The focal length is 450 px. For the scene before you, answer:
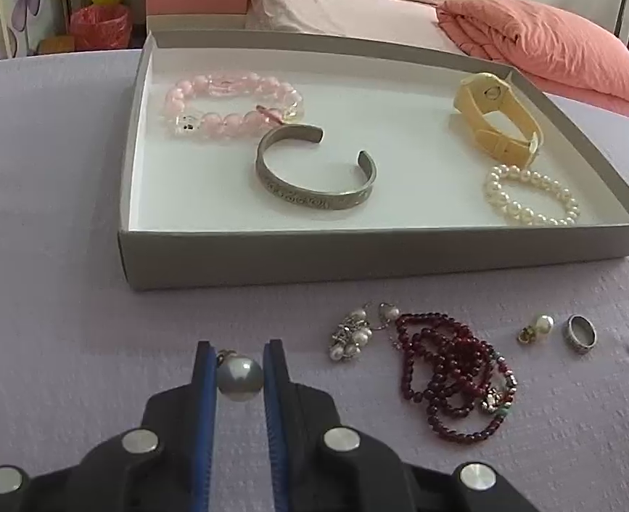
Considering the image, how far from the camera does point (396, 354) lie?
0.597 ft

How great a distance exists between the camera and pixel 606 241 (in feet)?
0.769

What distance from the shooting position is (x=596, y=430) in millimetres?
172

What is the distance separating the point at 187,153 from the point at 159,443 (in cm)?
19.7

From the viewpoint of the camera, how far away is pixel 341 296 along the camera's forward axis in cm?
19.6

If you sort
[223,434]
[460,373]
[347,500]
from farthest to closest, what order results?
[460,373]
[223,434]
[347,500]

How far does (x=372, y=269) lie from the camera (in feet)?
0.646

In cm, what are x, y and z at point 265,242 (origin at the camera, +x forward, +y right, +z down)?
(16.7, -1.8, -0.5)

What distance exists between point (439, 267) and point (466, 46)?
1.400m

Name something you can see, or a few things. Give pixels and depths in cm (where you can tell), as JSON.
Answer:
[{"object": "pink bead bracelet", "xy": [235, 105]}, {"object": "pearl bracelet", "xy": [530, 196]}, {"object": "dark red bead strand", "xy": [456, 372]}, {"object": "ring", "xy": [580, 334]}, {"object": "metal cuff", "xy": [315, 180], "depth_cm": 24.3}, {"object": "yellow watch", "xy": [496, 120]}]

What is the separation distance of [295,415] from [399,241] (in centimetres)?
11.5

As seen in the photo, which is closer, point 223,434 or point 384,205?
point 223,434

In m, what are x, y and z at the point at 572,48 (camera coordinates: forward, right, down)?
(1.089, 0.816, -0.610)

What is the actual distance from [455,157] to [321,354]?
0.589 ft

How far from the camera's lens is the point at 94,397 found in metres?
0.142

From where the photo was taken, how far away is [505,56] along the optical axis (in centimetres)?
116.4

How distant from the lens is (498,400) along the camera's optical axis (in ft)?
0.567

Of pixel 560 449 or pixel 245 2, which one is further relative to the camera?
pixel 245 2
